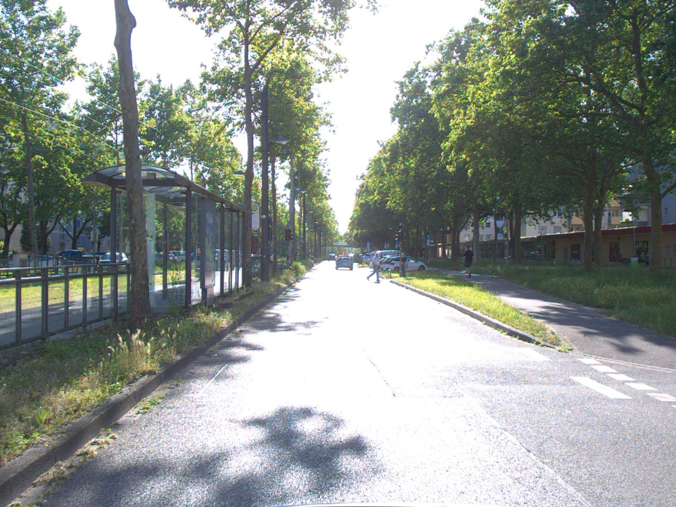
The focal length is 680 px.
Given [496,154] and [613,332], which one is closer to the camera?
[613,332]

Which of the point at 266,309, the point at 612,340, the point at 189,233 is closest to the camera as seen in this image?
the point at 612,340

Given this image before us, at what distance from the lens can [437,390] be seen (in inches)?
300

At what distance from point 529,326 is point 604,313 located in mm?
3870

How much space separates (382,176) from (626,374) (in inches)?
2709

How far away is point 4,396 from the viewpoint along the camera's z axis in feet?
19.8

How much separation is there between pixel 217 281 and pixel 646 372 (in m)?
9.73

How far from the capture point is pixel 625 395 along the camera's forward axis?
24.7ft

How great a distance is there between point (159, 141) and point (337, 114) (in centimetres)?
2858

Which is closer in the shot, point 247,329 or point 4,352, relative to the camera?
point 4,352

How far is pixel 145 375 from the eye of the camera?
25.2 feet

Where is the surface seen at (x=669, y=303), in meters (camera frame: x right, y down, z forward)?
(6.84, 0.99, 13.91)

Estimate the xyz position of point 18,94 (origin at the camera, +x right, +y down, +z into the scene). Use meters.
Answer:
(-15.06, -7.15, 32.60)

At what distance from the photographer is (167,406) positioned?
22.5 ft

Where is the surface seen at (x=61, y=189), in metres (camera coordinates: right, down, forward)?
(-28.02, -6.25, 70.05)

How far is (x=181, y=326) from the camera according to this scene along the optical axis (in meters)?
10.8

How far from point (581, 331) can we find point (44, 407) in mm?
9897

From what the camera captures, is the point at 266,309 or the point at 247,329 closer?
the point at 247,329

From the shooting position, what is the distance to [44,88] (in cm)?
3564

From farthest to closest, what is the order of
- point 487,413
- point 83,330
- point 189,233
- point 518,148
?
point 518,148
point 189,233
point 83,330
point 487,413

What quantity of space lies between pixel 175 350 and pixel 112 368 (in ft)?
5.04

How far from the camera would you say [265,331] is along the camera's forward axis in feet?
43.7

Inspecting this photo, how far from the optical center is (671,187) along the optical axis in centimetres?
2665
